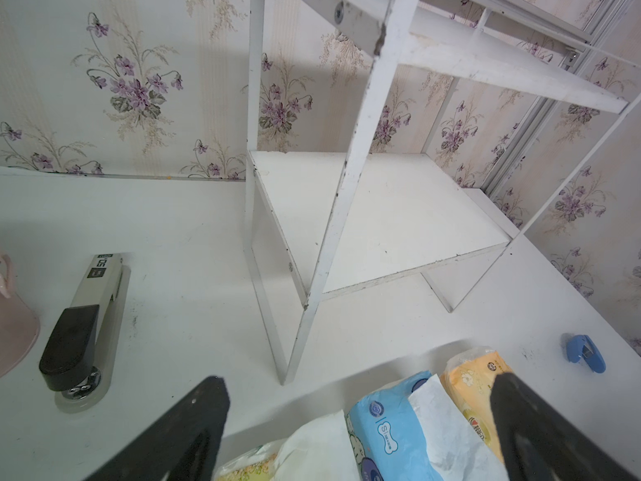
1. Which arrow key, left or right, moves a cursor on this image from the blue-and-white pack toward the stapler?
left
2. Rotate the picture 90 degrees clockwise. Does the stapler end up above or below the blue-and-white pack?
above
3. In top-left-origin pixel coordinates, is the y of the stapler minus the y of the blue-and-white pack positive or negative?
negative
